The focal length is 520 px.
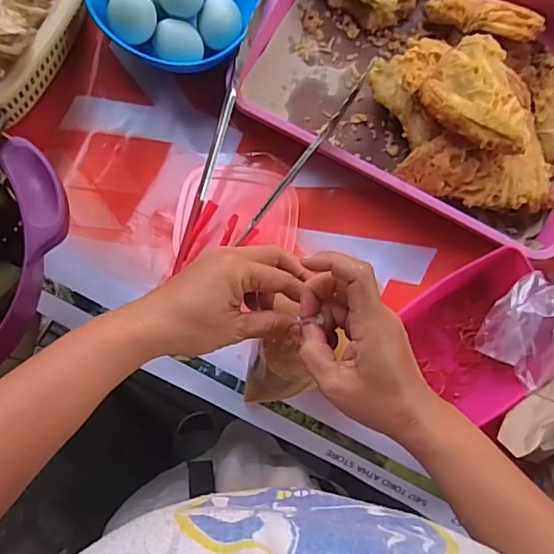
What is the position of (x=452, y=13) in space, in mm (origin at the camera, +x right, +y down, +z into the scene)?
(177, -264, 535)

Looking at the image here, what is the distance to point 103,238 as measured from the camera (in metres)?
0.51

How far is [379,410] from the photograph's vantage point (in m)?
0.33

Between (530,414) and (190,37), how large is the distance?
462mm

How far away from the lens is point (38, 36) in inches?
17.01

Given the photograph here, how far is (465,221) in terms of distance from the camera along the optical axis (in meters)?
0.48

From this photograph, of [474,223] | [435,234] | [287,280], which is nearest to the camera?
[287,280]

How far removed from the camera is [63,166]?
509 millimetres

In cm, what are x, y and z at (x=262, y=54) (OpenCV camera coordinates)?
(-1.4, -21.8, 52.6)

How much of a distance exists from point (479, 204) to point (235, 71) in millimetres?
261

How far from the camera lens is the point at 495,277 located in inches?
19.62

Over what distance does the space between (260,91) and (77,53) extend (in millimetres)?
182

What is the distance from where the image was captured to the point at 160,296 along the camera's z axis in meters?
0.33

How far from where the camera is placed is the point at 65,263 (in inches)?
19.71

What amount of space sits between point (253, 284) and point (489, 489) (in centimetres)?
19.5

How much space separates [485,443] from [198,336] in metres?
0.20

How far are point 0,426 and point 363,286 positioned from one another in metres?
0.22

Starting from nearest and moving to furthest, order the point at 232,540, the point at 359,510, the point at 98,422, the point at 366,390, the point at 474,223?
the point at 232,540, the point at 359,510, the point at 366,390, the point at 474,223, the point at 98,422

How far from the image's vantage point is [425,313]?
50.8 cm

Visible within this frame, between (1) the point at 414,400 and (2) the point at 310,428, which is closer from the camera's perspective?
(1) the point at 414,400

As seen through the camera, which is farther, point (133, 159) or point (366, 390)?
point (133, 159)

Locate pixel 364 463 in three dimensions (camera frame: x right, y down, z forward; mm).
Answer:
(84, 178, 489)
